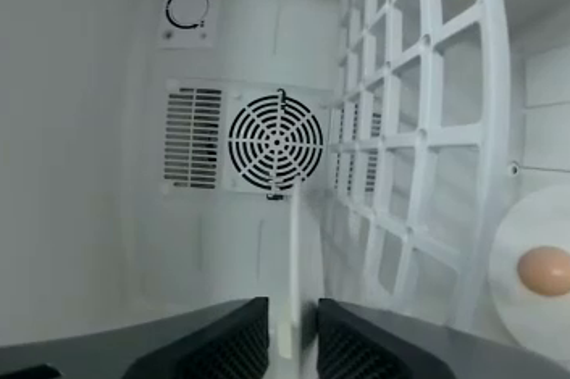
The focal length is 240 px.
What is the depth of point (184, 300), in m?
0.211
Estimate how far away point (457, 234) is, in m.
0.238
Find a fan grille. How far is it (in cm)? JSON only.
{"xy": [273, 136], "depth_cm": 19.1}
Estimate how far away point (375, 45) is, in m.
0.131
